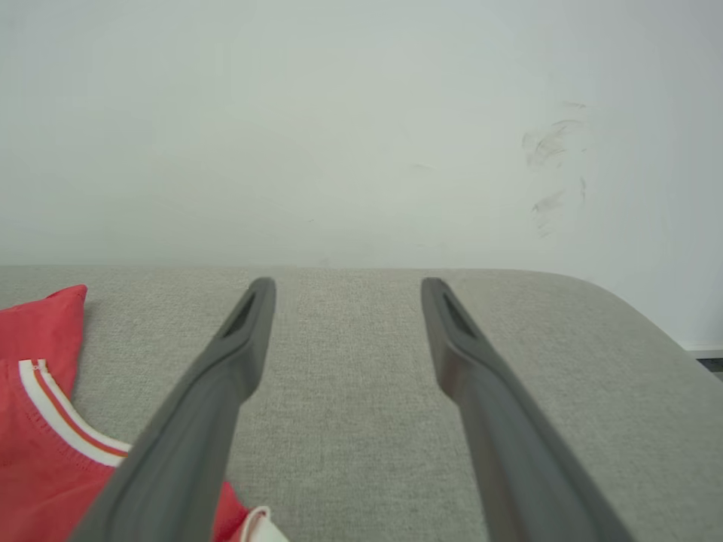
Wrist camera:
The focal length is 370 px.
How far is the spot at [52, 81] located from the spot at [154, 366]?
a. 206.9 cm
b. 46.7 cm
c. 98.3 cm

b.

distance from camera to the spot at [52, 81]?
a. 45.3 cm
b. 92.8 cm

a.

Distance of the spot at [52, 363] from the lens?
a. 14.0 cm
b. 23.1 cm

b.

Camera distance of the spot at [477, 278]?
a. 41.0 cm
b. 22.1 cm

a.

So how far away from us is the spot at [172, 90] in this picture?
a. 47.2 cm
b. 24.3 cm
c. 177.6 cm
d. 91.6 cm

a.

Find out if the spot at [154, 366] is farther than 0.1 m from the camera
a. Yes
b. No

a.

